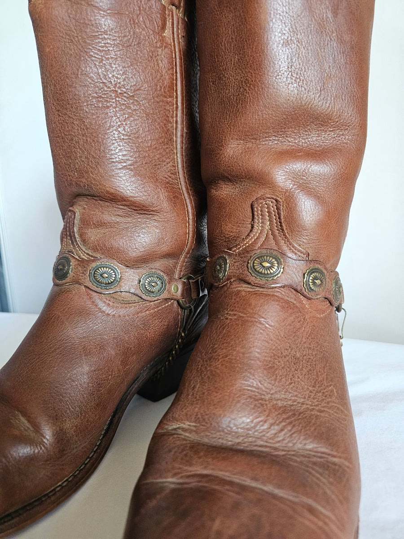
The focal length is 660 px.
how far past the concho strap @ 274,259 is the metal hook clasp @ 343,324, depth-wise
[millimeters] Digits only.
74

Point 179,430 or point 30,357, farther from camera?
point 30,357

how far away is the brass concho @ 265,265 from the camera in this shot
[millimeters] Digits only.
451

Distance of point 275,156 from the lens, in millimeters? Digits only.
457

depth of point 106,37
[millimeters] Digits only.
473

